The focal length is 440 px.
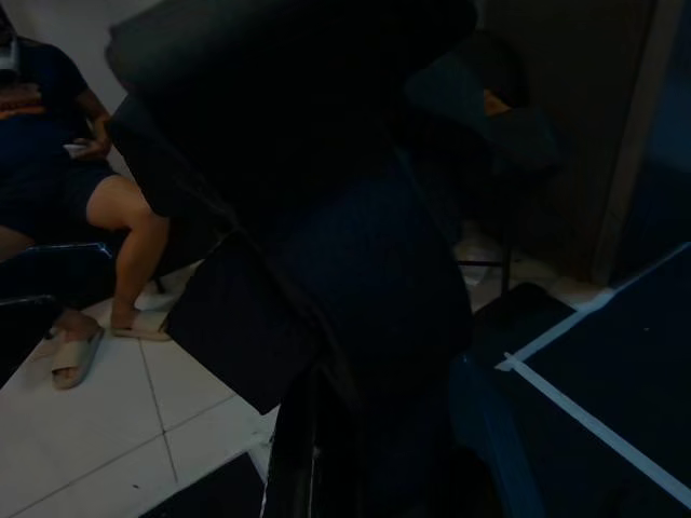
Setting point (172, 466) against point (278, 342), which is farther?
point (172, 466)

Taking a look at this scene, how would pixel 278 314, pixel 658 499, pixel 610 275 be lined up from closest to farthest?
pixel 278 314 < pixel 658 499 < pixel 610 275

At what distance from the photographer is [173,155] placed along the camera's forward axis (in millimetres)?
63

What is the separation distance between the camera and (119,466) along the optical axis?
1015 millimetres

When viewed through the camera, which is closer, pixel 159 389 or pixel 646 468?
pixel 646 468

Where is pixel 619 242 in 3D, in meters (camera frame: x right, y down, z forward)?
(0.689, -0.018, 1.108)

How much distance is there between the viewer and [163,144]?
0.204ft

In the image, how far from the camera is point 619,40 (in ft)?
3.103

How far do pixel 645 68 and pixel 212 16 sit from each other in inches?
44.61

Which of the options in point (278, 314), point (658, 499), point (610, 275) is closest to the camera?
point (278, 314)

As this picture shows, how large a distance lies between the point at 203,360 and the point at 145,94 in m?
0.042

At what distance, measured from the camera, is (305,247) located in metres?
0.062

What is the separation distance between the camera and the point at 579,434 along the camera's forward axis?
89.7cm

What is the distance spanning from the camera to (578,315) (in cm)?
116.6

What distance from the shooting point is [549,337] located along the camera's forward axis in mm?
1122

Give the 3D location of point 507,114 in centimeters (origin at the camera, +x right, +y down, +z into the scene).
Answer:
(3.2, -2.6, 8.6)

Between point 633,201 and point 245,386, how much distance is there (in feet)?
3.918

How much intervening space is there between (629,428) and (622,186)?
545 mm

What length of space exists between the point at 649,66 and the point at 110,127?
113.1 centimetres

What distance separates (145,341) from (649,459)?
132.7 centimetres

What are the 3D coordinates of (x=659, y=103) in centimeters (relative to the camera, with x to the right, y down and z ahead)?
(65.0, -30.3, 91.5)

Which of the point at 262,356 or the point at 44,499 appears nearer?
the point at 262,356

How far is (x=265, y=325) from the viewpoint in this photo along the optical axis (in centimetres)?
6.6
